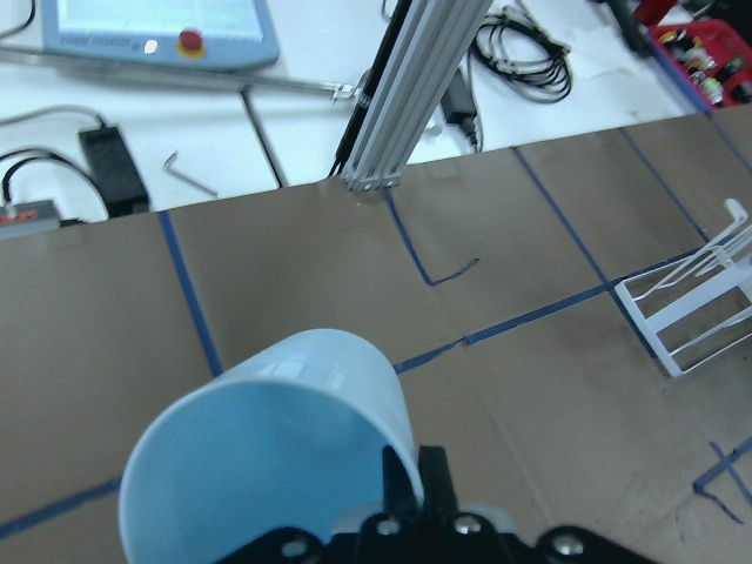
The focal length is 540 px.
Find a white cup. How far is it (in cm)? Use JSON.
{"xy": [275, 445], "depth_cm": 20.2}
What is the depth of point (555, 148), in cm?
80.5
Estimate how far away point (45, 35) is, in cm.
67.2
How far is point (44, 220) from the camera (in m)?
0.539
